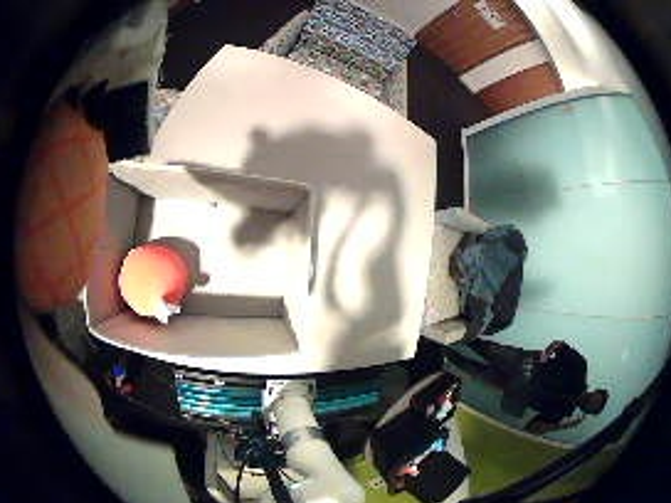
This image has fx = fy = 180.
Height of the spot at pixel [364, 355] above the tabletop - 0 cm
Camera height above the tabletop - 39 cm
